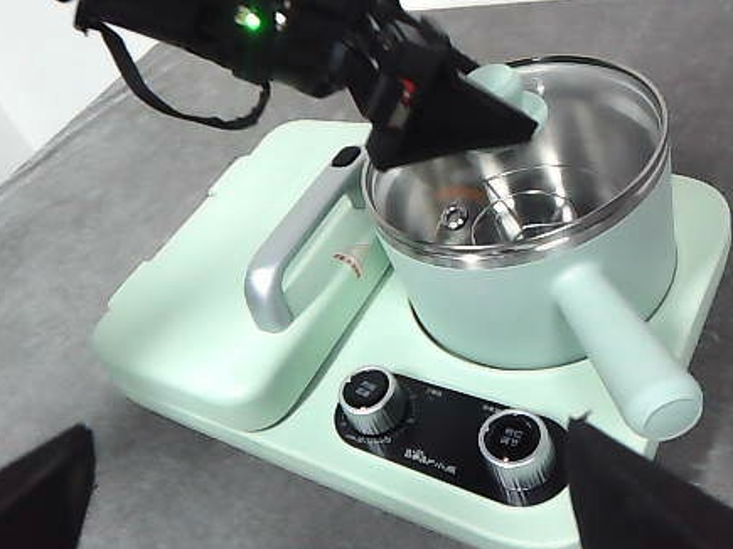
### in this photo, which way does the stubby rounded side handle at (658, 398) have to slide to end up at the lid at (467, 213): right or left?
Left

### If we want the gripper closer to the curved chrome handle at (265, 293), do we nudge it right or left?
Left

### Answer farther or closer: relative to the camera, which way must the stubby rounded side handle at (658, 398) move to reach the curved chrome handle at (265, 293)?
Farther

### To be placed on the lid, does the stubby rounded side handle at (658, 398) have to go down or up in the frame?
Up

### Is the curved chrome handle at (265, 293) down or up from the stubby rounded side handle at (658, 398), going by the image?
Up

